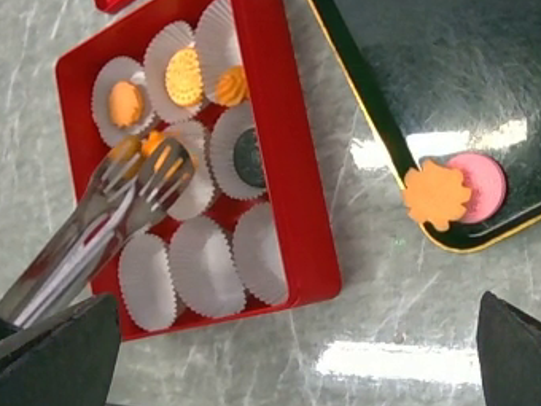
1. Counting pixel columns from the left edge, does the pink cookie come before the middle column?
no
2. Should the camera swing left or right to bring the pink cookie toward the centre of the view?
right
